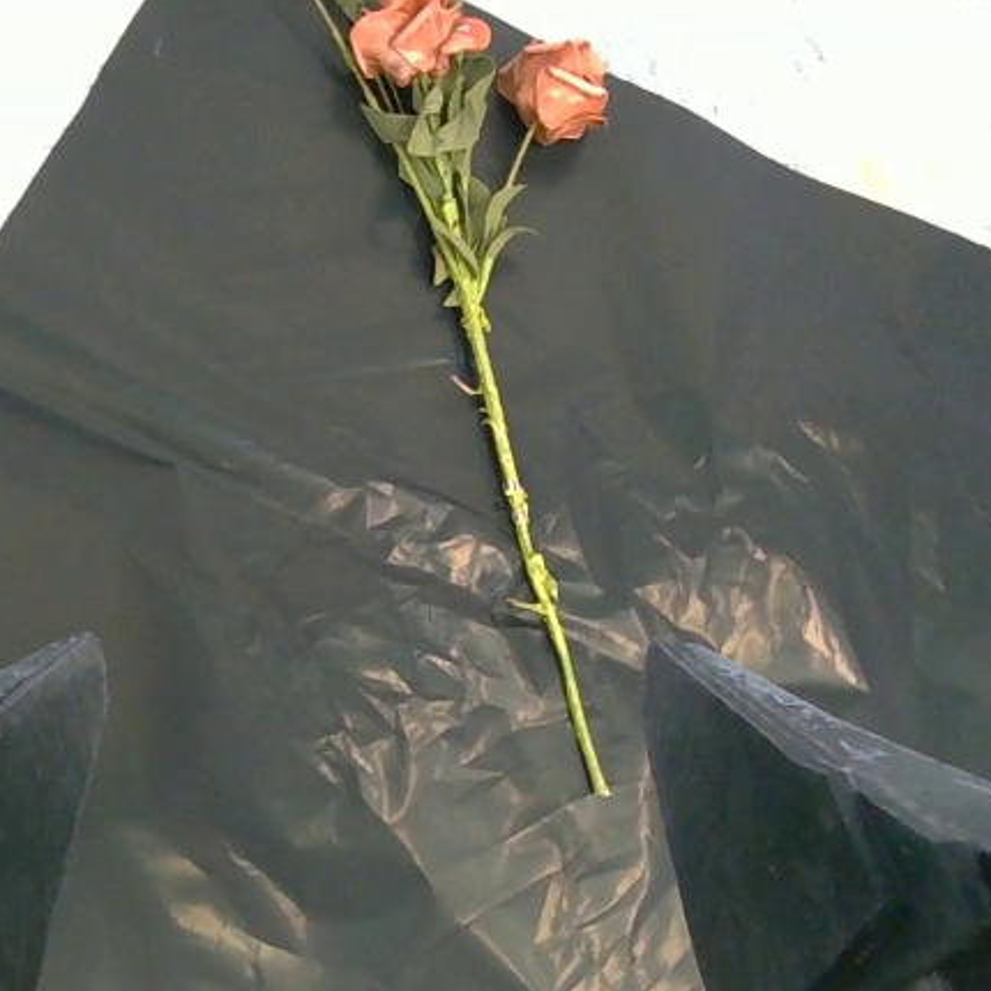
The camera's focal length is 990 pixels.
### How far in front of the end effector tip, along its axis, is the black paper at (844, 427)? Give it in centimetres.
25.4 centimetres

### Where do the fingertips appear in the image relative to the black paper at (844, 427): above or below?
Below

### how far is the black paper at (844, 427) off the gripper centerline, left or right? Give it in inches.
8.5 inches right

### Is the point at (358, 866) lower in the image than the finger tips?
Yes

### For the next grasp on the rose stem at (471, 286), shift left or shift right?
Right

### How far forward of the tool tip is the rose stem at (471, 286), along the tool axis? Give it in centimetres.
26.7 centimetres

